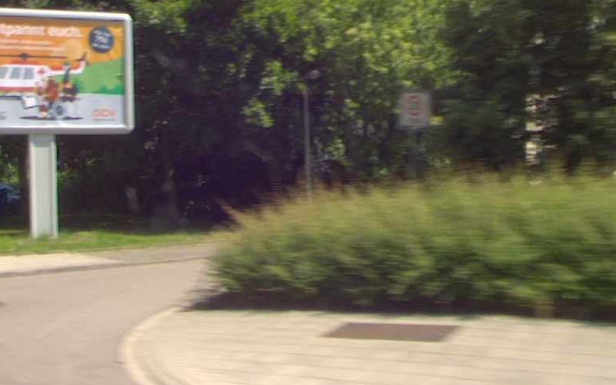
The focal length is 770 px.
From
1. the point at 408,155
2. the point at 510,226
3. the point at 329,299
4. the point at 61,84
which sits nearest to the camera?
the point at 510,226

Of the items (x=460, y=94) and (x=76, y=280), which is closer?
(x=76, y=280)

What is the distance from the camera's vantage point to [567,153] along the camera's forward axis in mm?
12229

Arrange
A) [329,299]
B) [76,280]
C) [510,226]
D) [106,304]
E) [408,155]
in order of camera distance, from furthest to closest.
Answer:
[408,155] > [76,280] > [106,304] > [329,299] > [510,226]

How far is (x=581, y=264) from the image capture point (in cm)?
779

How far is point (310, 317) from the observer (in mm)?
8417

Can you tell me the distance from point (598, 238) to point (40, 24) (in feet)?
47.6

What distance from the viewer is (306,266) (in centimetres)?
892

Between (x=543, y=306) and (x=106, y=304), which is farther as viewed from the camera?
(x=106, y=304)

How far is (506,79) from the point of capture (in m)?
12.2

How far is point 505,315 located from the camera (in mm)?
7812

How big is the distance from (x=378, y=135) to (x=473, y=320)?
20.8 m

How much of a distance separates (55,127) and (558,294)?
1371 cm

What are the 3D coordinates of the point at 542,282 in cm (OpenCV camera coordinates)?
(229, 85, 785)

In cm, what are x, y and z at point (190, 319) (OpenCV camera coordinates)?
(-138, 142, 892)

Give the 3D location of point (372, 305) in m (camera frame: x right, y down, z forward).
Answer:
(0.72, 1.22, 8.78)

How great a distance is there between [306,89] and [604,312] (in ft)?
51.0

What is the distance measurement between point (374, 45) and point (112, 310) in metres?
14.7

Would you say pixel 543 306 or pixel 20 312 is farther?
pixel 20 312

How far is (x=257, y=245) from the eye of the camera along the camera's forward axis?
9.77 meters

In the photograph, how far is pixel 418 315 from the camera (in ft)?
27.0

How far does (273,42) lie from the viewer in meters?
21.1

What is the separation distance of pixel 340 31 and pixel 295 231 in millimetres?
14215
